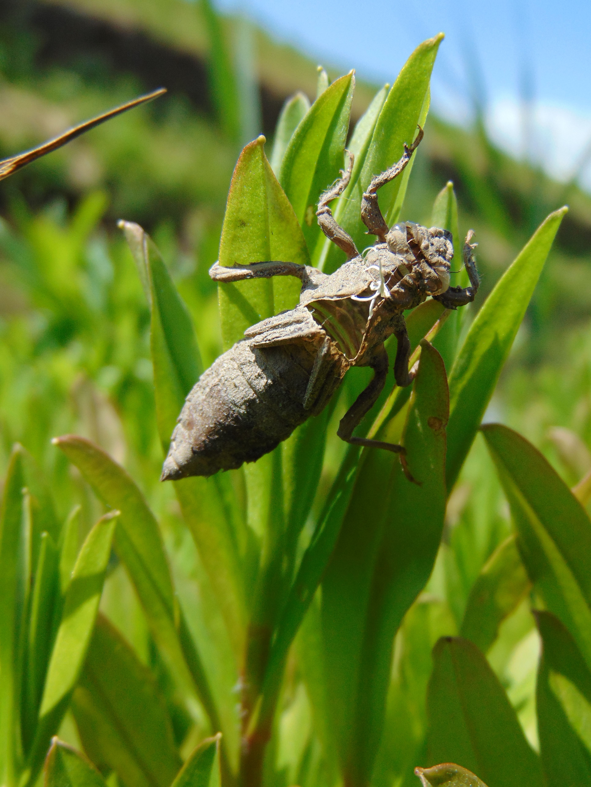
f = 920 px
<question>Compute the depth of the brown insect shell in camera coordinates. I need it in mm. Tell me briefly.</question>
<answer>I'd estimate 79 millimeters.</answer>
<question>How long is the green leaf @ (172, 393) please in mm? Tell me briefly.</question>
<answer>My estimate is 30 millimeters.</answer>
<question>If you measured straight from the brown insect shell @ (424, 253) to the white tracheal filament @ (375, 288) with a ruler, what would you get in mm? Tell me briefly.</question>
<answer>Looks like 6 millimeters.</answer>
